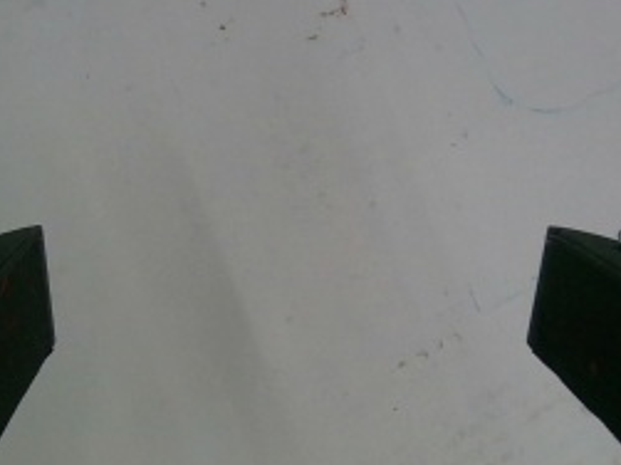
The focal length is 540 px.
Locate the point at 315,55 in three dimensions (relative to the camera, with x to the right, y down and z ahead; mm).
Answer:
(2, -81, 247)

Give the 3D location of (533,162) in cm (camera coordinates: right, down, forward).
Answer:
(10.8, -3.5, 27.9)

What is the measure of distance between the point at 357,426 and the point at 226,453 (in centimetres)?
6.0

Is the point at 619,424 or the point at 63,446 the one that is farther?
the point at 63,446

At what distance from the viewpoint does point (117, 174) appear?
0.219 meters

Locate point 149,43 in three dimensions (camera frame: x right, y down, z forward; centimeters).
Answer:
(-7.0, -8.2, 22.4)

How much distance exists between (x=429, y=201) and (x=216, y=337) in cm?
11.7

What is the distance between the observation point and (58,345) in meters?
0.211

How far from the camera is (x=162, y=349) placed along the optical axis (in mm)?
223

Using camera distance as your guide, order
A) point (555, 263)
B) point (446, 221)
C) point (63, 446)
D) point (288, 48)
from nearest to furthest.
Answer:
1. point (555, 263)
2. point (63, 446)
3. point (288, 48)
4. point (446, 221)

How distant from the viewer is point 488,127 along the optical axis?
0.272 meters

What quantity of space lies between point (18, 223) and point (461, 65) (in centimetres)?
21.6

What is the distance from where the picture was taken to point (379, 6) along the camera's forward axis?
0.257 metres

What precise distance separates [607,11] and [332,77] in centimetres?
15.6

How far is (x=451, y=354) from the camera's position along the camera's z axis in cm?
26.4

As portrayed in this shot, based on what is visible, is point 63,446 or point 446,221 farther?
point 446,221

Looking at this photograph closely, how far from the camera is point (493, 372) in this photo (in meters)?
0.270

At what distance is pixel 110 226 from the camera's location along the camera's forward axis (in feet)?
0.714

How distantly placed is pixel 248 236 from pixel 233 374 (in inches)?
2.38

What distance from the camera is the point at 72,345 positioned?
0.213 metres

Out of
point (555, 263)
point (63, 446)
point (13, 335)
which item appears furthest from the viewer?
point (63, 446)

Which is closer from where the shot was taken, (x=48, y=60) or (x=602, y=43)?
(x=48, y=60)

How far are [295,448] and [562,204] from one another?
0.578ft
